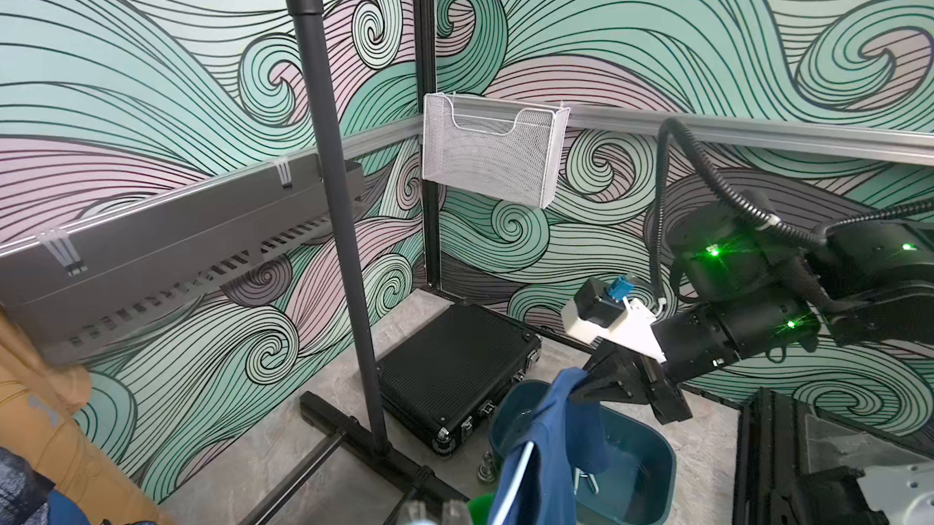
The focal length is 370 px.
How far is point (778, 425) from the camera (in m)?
0.609
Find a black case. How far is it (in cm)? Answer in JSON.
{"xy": [451, 372], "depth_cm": 65.2}
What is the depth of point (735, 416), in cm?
63.0
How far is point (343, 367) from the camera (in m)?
0.763
